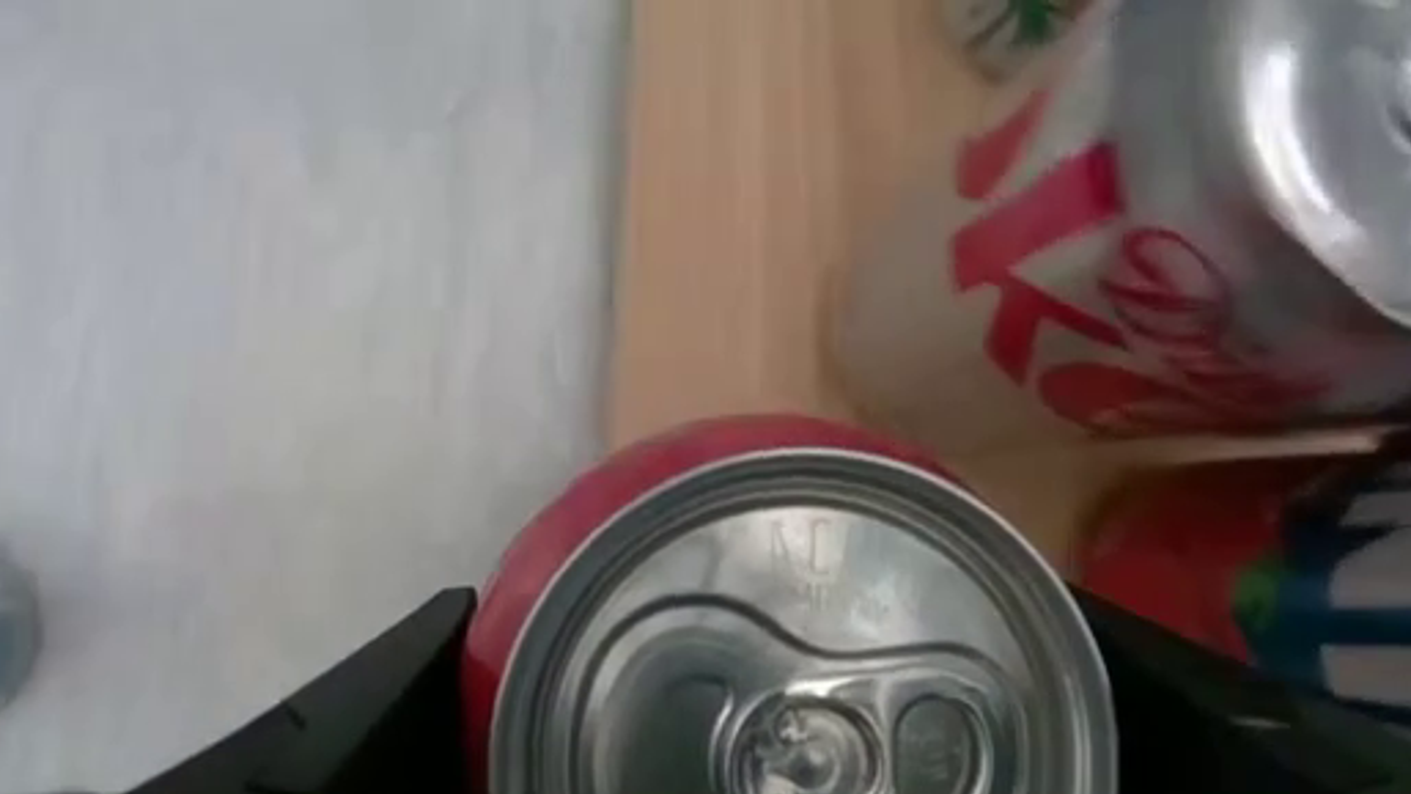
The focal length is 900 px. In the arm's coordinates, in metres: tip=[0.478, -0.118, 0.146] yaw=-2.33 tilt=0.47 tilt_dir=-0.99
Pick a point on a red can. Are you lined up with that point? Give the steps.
Red can: at (791, 721)
Spot straight below the gripper: (762, 648)
Gap right in the image ~ -0.004 m
Gap up in the image ~ -0.005 m
Image right, in the arm's axes = (cos(yaw), sin(yaw)) = (cos(-2.33), sin(-2.33)) = (-0.688, -0.725)
Image up, in the arm's axes = (-sin(yaw), cos(yaw)) = (0.725, -0.688)
Move = gap right * image right + gap up * image up = -0.004 * (-0.688, -0.725) + (-0.005) * (0.725, -0.688) = (-0.001, 0.006) m
Target = tip + move = (0.478, -0.118) + (-0.001, 0.006) = (0.477, -0.112) m
Distance to move = sqrt((-0.001)**2 + 0.006**2) = 0.006 m
Lined up (within 0.02 m)? 0.006 < 0.02, so yes
